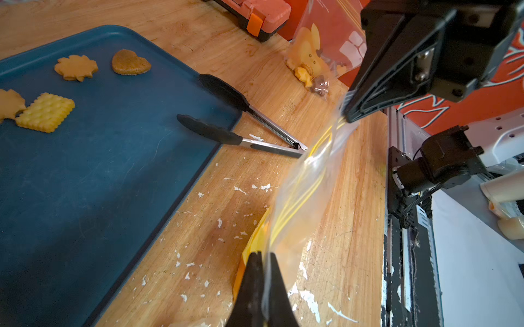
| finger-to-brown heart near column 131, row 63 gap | 346 mm. |
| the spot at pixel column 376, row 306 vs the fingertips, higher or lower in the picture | Lower. |
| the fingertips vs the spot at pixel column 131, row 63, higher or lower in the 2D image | Lower. |
